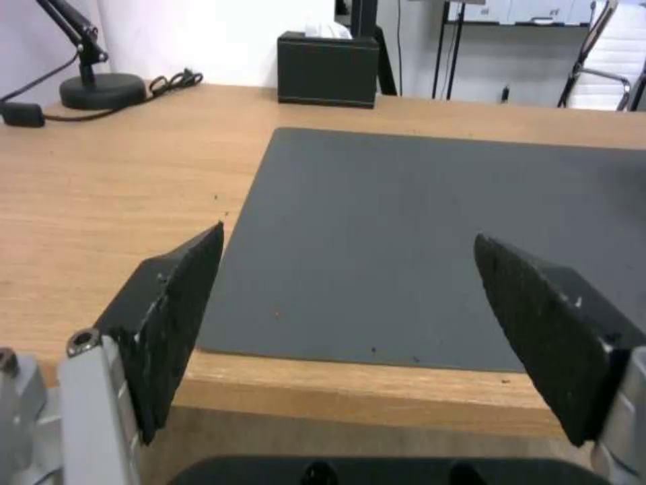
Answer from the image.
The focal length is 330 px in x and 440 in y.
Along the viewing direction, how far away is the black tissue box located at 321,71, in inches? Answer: approx. 25.6 inches
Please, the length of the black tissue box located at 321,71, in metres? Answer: approx. 0.195 metres
